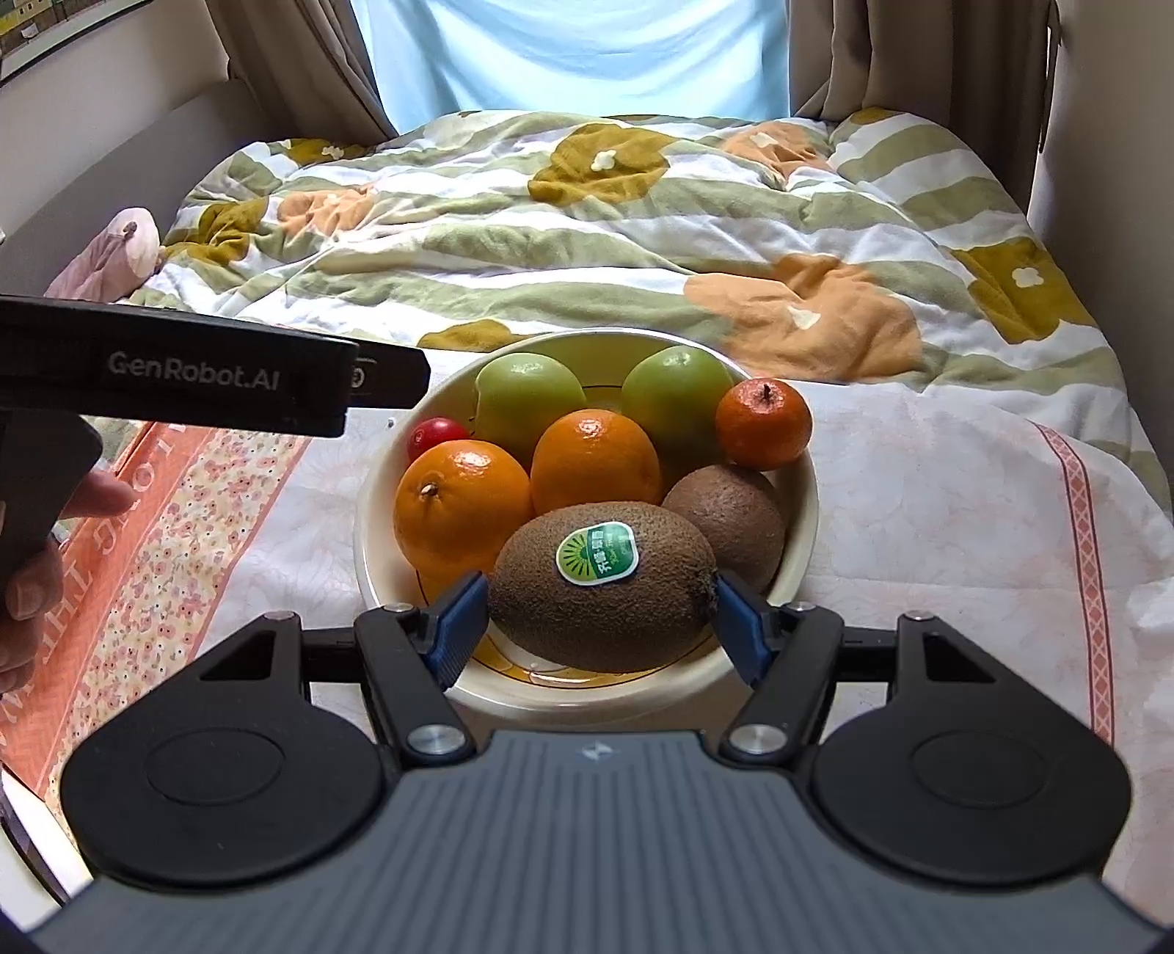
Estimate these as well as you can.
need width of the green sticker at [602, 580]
19 mm
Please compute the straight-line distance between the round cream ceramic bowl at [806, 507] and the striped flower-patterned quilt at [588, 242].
618 mm
